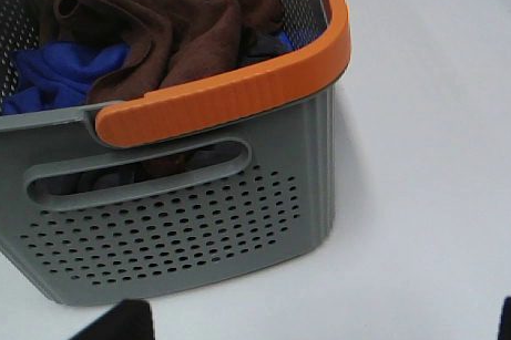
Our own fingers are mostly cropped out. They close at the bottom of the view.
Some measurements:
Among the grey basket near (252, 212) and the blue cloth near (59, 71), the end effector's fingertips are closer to the grey basket.
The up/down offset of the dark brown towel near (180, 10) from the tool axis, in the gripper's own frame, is 0.051 m up.
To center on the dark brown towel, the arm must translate left.
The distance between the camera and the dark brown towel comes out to 0.484 m.
